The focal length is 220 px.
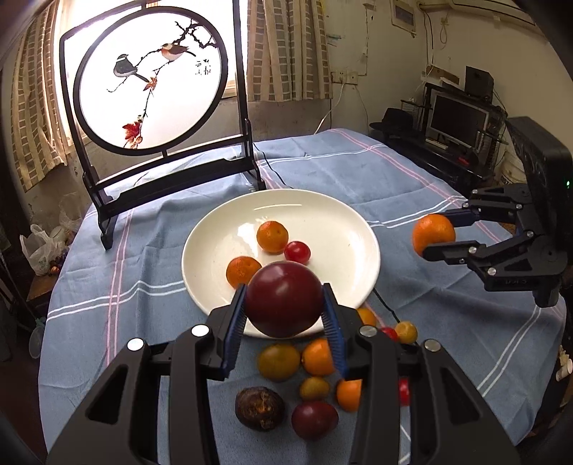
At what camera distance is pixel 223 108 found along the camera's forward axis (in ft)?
3.066

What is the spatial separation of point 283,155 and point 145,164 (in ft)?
1.181

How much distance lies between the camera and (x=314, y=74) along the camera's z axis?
82.9 centimetres

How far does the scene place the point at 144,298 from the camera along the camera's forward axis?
237 millimetres

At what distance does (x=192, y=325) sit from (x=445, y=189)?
22.14 inches

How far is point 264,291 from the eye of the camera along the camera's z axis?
0.096 metres

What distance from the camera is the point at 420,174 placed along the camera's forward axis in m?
0.467

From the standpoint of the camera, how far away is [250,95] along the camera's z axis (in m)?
0.823

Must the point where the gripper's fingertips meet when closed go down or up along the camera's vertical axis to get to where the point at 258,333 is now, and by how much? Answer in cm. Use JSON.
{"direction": "down", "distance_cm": 5.5}

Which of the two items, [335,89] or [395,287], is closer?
[395,287]

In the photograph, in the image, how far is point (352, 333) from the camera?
7.8cm

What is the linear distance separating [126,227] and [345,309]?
17.35 inches

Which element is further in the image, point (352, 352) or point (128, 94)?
point (128, 94)

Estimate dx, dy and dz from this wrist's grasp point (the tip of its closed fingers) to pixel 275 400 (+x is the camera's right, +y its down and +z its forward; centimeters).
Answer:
(-0.6, 10.7, 1.9)

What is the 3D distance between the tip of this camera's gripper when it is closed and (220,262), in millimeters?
181

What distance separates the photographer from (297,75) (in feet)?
2.648

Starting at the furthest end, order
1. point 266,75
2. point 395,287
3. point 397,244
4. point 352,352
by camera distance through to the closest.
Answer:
1. point 266,75
2. point 397,244
3. point 395,287
4. point 352,352

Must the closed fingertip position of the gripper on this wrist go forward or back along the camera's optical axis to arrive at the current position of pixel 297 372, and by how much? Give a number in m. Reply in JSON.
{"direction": "forward", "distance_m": 0.054}

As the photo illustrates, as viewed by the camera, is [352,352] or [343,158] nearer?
[352,352]

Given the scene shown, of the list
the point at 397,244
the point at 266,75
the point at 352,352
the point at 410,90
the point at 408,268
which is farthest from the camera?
the point at 410,90

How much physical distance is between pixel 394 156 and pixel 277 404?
637 millimetres

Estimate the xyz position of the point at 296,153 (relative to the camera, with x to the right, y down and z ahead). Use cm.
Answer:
(3.7, -22.8, 58.7)

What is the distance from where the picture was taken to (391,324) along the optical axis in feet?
0.708

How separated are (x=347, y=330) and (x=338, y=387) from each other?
12.8 centimetres

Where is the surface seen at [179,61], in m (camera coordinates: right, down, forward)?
(-0.186, -0.312, 0.268)

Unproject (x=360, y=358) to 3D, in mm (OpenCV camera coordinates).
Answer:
(27, 43, 66)

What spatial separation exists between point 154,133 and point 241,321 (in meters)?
0.393
